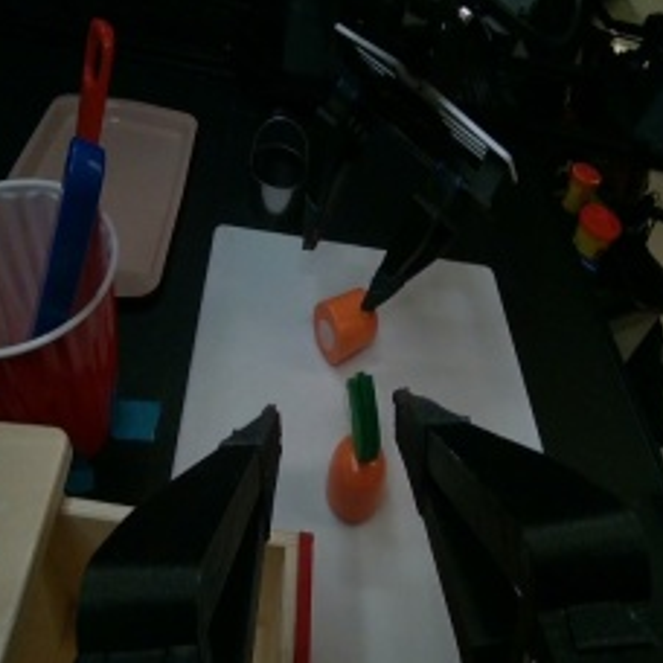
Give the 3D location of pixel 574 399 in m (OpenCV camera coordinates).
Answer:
(0.190, 0.040, 0.355)

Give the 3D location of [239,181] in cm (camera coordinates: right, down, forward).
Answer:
(-8.3, -10.2, 41.8)

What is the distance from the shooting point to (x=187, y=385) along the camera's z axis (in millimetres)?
305

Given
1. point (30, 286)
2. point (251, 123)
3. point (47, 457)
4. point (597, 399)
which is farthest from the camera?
point (251, 123)

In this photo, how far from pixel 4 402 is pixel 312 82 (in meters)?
0.388

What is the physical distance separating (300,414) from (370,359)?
0.215 feet

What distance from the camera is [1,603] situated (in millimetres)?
136

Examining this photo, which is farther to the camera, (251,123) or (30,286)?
(251,123)

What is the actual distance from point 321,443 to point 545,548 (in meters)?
0.233

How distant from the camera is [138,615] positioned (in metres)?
0.068

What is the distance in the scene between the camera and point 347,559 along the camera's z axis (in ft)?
0.866

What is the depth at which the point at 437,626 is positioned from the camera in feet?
0.831

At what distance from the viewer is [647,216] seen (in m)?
0.728

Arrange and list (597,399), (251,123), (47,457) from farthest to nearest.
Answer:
1. (251,123)
2. (597,399)
3. (47,457)

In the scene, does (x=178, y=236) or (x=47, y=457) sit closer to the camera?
(x=47, y=457)

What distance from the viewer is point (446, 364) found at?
1.149 ft

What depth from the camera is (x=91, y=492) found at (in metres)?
0.258

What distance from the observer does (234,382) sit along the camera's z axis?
31.1 cm

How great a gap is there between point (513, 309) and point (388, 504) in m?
0.189

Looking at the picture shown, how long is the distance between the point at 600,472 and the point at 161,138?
16.77 inches

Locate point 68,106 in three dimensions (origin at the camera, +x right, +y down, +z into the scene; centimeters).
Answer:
(-24.7, -15.9, 42.8)

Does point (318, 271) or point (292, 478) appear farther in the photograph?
point (318, 271)

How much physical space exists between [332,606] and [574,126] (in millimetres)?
597
